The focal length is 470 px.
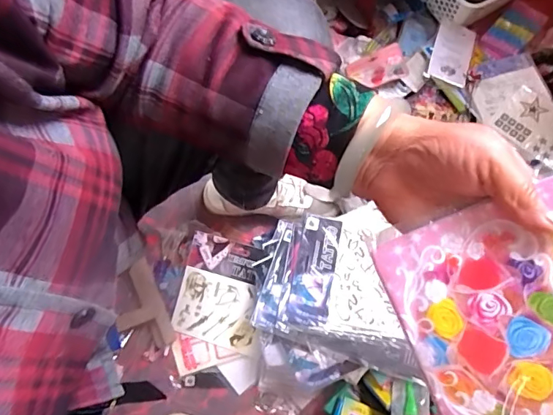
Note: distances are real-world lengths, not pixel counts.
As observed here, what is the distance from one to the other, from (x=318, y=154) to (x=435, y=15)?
724mm

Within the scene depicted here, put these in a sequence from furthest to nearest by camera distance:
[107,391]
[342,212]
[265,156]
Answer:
[342,212]
[107,391]
[265,156]

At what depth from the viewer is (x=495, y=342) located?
0.27 m

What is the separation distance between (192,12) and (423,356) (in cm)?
27.1

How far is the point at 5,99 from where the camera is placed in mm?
243

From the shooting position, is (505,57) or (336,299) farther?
(505,57)

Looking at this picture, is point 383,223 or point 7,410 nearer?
point 7,410

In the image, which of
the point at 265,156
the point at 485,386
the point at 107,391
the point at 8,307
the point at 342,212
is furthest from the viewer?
the point at 342,212

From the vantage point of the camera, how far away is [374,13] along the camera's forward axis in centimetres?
90.7

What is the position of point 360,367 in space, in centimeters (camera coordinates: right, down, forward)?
(12.2, 23.2, 67.5)

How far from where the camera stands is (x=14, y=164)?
228 millimetres

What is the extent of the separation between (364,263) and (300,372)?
0.19 metres

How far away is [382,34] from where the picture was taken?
0.88 metres

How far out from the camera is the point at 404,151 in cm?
28.1

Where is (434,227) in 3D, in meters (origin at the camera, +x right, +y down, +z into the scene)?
(0.096, 0.012, 0.284)

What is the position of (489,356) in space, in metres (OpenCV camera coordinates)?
(0.123, 0.086, 0.269)

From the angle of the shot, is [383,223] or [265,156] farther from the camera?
[383,223]

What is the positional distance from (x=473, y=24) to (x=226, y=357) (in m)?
0.75

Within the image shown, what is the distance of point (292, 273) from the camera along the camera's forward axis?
716mm

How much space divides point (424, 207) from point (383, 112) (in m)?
0.07

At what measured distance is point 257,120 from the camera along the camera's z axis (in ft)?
1.00

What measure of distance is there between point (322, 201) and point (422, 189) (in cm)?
49.1

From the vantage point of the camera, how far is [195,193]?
823mm
